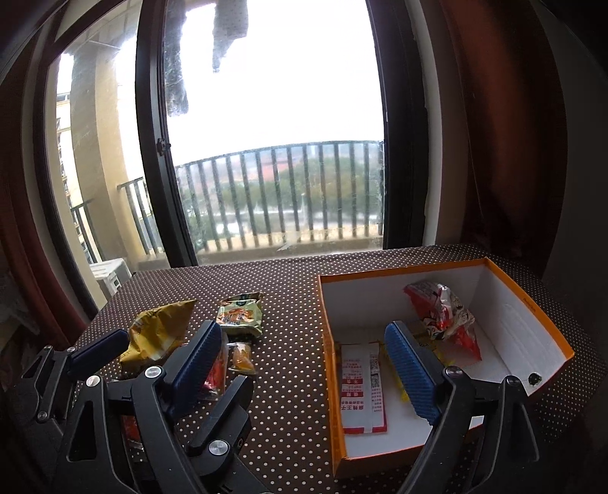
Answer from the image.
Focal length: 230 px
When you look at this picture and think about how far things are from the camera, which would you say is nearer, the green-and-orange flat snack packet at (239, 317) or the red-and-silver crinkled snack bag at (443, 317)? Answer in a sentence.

Of the green-and-orange flat snack packet at (239, 317) and the red-and-silver crinkled snack bag at (443, 317), the shallower in depth is the red-and-silver crinkled snack bag.

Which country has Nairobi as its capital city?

Nairobi is the capital city of Kenya.

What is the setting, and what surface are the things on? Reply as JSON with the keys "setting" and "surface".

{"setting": "indoors, beside a window looking onto a balcony", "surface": "table covered with a cloth"}

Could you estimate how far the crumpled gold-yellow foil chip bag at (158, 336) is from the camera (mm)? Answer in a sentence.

From where the picture was taken, the crumpled gold-yellow foil chip bag at (158, 336) is about 268 millimeters away.

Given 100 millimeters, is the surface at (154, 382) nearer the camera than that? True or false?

true

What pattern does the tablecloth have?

The tablecloth is dark with small white polka dots.

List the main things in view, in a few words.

Snack packets, open box, gripper arms, table, window, curtains, balcony railing.

